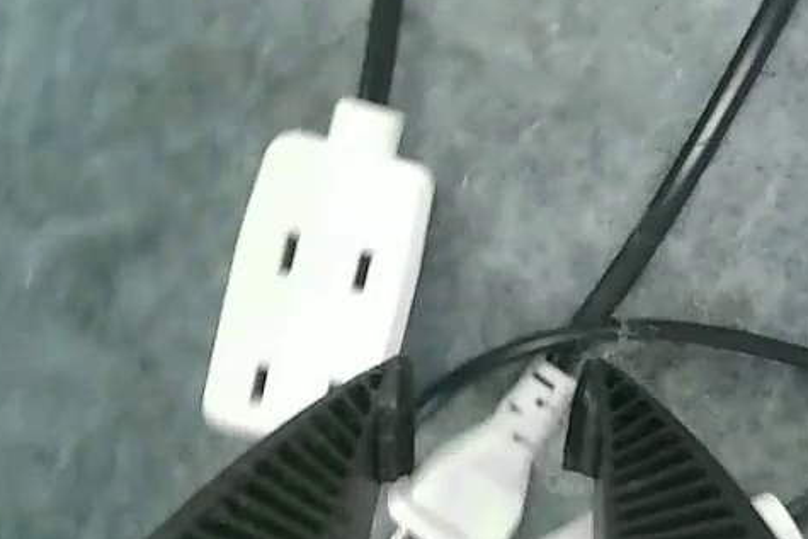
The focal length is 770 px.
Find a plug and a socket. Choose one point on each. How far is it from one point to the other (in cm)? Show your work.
Plug: pixel (466, 497), depth ≈ 13.7 cm
Socket: pixel (318, 289), depth ≈ 12.5 cm
Offset across the image ≈ 4.4 cm
Depth offset = 13.7 - 12.5 = 1.2 cm
Straight-line distance = √(offset across the image² + depth offset²) = √(4.4² + 1.2²) = 4.6 cm
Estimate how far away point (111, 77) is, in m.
0.138
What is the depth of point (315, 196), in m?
0.124
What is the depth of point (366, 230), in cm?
12.5
